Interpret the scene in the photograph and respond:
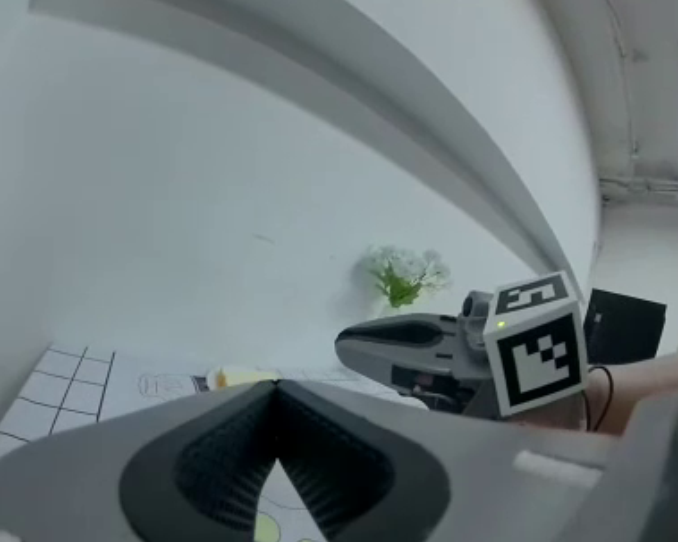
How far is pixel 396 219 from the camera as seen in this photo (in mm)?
729

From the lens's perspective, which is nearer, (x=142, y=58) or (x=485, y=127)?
(x=142, y=58)

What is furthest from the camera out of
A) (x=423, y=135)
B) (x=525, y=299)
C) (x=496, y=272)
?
(x=496, y=272)

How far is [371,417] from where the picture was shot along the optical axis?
0.083 m

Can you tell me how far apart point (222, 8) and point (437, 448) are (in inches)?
26.25

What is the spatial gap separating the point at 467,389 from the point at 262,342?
1.504ft

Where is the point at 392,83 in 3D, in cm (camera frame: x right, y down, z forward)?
(14.3, -43.9, 56.5)

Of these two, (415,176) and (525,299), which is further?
(415,176)

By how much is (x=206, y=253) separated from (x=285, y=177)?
0.714 feet

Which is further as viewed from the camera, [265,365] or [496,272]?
[496,272]

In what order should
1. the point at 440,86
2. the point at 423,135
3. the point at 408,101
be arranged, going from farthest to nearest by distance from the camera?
the point at 423,135 > the point at 408,101 > the point at 440,86

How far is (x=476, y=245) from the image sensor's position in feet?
3.393

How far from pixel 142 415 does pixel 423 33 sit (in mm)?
735

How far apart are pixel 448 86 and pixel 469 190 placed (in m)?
0.464

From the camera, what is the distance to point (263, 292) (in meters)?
0.544

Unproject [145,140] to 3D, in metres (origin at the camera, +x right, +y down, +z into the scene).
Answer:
(-0.315, -0.220, 0.346)

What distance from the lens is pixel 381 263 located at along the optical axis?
0.667m

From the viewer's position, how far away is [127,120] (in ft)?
1.049

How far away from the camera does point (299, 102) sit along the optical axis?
495 mm

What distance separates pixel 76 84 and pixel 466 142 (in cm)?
94.1

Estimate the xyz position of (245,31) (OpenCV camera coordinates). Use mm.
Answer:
(-160, -471, 392)

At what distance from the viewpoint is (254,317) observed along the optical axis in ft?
1.787

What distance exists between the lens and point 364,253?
68.7cm
